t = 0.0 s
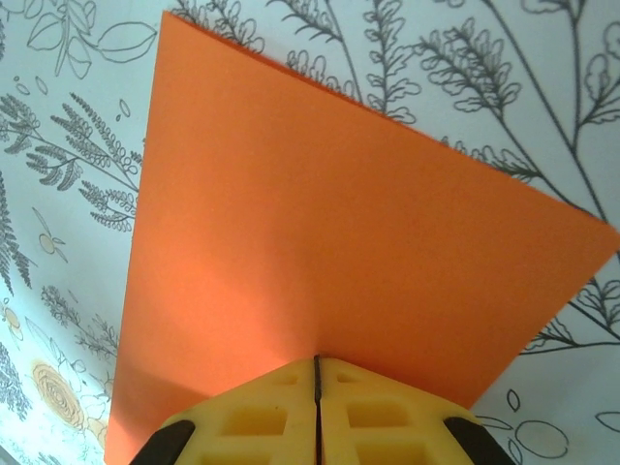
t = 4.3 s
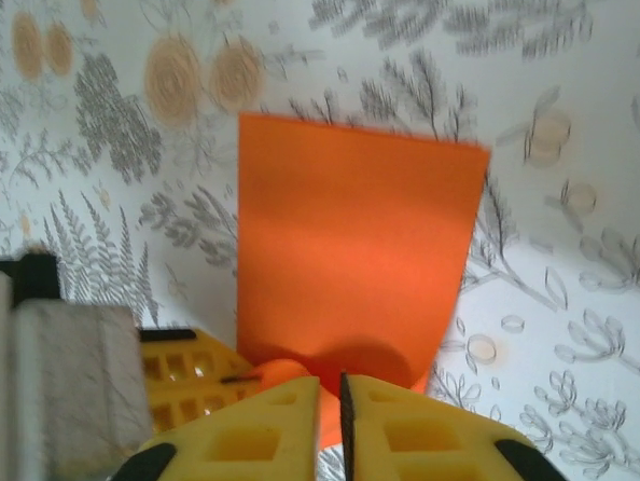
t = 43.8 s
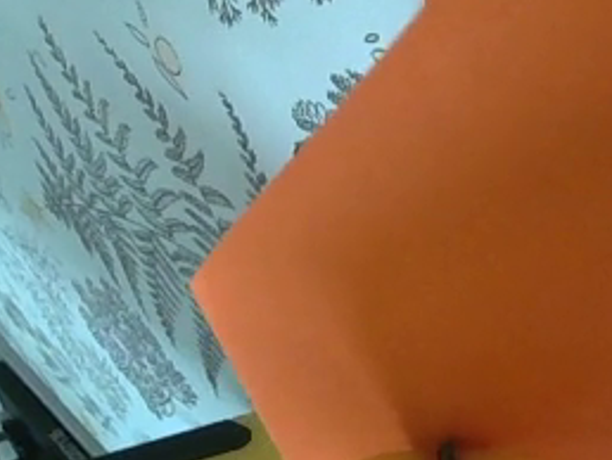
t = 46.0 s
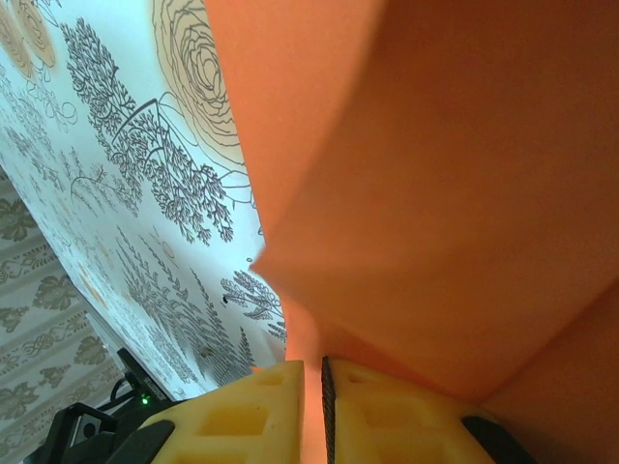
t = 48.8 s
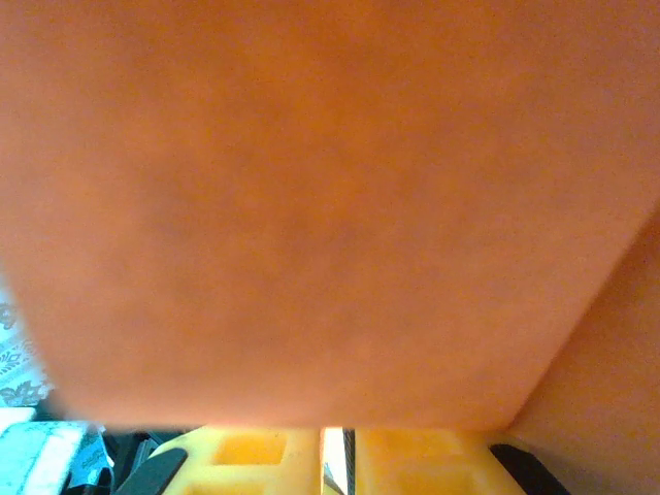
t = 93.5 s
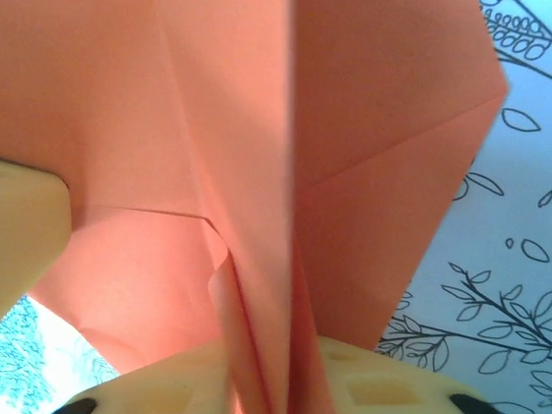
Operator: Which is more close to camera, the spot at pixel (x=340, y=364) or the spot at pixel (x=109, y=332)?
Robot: spot at pixel (x=340, y=364)
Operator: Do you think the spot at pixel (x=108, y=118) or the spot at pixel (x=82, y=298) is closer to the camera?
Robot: spot at pixel (x=108, y=118)
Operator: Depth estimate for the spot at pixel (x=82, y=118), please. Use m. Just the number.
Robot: 0.094
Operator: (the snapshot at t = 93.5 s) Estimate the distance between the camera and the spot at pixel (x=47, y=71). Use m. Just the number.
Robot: 0.092
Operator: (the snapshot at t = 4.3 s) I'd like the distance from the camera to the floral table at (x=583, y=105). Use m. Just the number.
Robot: 0.106
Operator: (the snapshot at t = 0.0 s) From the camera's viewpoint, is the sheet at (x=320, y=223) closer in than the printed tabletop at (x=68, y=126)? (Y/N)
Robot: Y
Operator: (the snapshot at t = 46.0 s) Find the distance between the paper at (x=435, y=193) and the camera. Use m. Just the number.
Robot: 0.052
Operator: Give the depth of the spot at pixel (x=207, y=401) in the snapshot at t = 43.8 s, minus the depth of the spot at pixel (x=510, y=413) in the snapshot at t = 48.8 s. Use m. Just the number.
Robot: 0.193
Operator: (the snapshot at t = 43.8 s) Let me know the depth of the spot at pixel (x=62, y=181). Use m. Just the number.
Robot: 0.258
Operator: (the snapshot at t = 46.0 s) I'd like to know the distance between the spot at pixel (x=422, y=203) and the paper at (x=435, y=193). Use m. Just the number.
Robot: 0.003
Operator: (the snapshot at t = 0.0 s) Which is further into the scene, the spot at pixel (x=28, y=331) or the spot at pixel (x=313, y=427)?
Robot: spot at pixel (x=28, y=331)
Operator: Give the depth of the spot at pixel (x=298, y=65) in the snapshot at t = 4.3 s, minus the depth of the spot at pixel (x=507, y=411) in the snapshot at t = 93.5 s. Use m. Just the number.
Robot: 0.075
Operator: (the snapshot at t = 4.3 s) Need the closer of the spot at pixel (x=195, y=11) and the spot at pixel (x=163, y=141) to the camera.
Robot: spot at pixel (x=195, y=11)
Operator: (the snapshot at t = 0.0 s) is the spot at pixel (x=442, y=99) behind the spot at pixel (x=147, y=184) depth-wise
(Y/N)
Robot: N
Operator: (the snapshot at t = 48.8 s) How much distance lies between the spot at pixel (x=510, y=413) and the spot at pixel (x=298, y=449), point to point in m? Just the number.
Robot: 0.034
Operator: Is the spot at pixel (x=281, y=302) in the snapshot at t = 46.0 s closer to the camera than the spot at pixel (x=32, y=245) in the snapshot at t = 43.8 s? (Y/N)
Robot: Y
